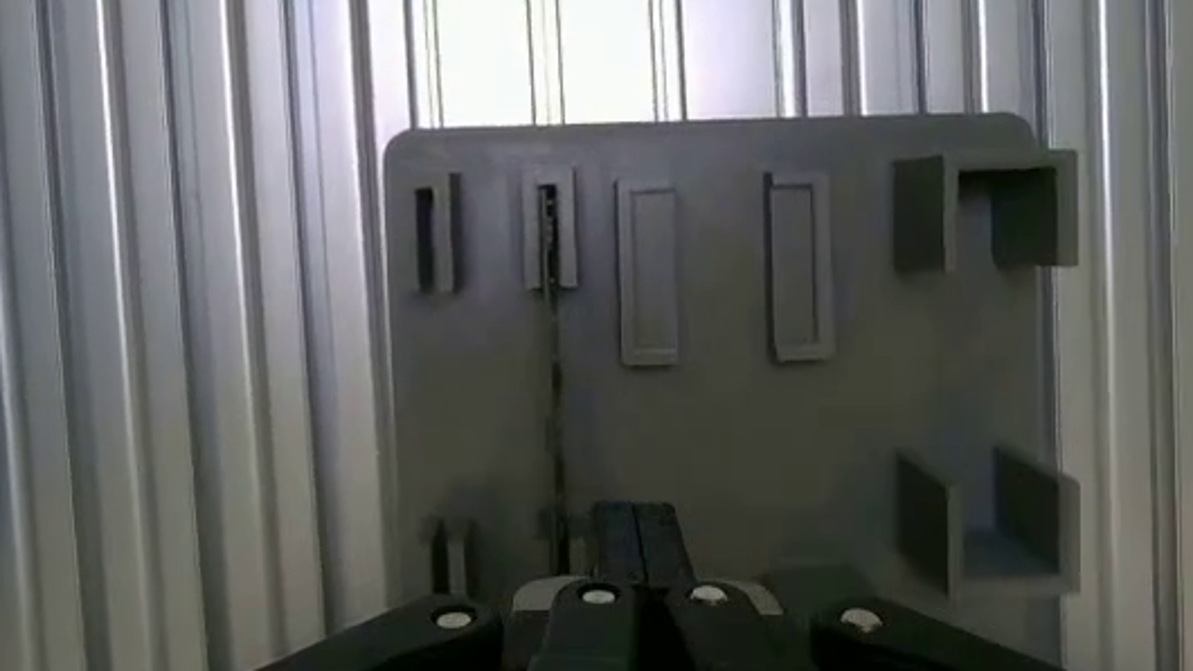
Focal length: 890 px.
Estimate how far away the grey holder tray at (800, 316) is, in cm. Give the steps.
True span ≈ 20.9 cm
Edge pixels: (395, 375), (1044, 363)
Span in pixels = √((1044 - 395)² + (375 - 363)²) = 649 px
Depth = focal length × true span / span in pixels = 890 × 20.9 / 649 = 28.7 cm
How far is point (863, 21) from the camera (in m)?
0.29
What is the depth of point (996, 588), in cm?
25.1
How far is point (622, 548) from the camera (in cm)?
12.9
